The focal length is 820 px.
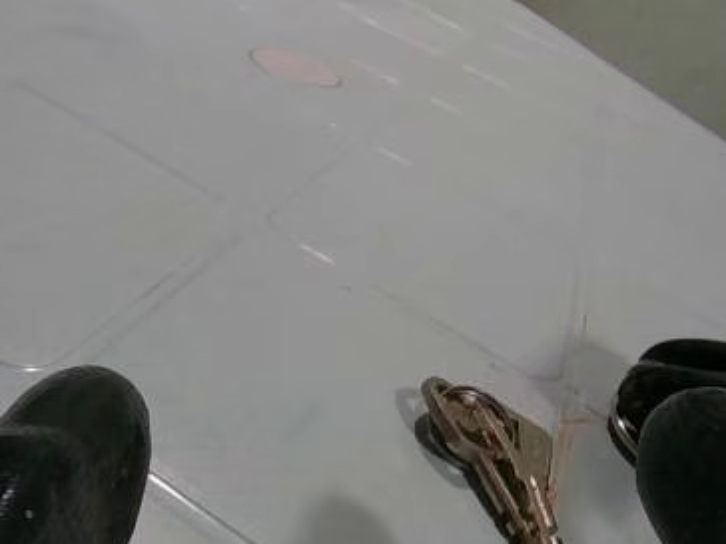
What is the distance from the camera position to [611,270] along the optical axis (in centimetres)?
32.4

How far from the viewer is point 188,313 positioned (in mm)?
202

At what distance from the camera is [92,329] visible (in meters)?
0.184

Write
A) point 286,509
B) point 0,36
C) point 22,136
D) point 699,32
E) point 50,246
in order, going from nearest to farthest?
point 286,509
point 50,246
point 22,136
point 0,36
point 699,32

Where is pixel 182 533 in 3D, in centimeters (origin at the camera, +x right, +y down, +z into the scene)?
(-3.2, 4.7, 14.1)

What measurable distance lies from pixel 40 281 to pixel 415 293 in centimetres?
11.0

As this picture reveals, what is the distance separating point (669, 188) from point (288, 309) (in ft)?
1.041

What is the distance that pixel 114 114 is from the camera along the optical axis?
0.296m

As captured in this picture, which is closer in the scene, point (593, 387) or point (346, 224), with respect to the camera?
point (593, 387)

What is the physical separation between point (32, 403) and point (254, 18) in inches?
16.93

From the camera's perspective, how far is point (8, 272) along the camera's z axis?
19.3 cm

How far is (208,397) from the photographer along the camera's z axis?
17.6 cm

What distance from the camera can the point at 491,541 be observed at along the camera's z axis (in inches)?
6.60

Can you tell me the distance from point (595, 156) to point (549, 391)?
278 mm

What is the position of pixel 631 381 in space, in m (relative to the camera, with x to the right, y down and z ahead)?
(0.075, 0.031, 0.229)

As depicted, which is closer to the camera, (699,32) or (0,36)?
(0,36)

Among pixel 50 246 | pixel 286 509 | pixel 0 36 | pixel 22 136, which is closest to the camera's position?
pixel 286 509

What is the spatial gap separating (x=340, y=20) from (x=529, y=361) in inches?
14.89

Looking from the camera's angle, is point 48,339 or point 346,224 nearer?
point 48,339

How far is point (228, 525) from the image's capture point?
147mm

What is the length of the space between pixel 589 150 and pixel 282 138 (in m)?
0.219

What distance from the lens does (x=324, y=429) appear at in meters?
0.180

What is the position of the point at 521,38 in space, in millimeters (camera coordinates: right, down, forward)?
(147, -214, 778)
